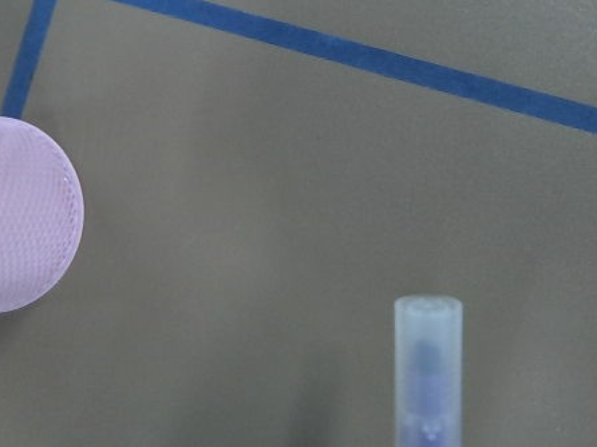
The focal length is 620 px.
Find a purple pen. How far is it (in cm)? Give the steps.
Location: (429, 321)
Edges: (395, 394), (461, 394)
Size in the image = 461 - 395 = 66 px
Actual size ≈ 1.7 cm
Depth = focal length × actual size / size in the image = 620 × 1.7 / 66 = 16.0 cm
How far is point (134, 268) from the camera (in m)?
0.258
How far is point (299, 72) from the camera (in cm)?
25.4
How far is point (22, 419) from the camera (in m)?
0.262
